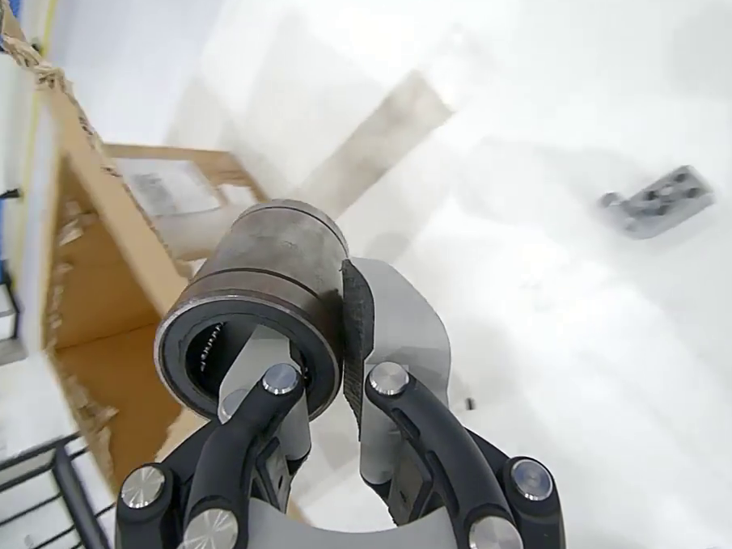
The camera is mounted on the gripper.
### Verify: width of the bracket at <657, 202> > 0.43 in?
yes

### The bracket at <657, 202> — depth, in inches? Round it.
roughly 8 in

